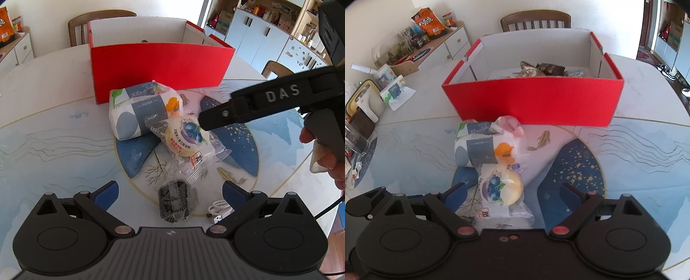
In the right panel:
<question>Can you see whether the spot at pixel (535, 141) or the blueberry bun packet at (501, 188) is farther from the camera? Reply in plain English.</question>
<answer>The spot at pixel (535, 141).</answer>
<question>How far away does the spot at pixel (518, 141) sit from the point where this was shot? Reply in plain English.</question>
<answer>About 236 mm.</answer>
<question>What is the direct line distance between the blueberry bun packet at (501, 188) and the red box at (532, 99)? Reply in plain English.</question>
<answer>roughly 137 mm</answer>
<question>What's the z-distance of the spot at pixel (459, 171) from the camera? Reply in plain English.</question>
<answer>I'd estimate 273 mm.</answer>
<question>I need to know: is the spot at pixel (515, 172) over 300 mm from the camera?</question>
<answer>nope</answer>
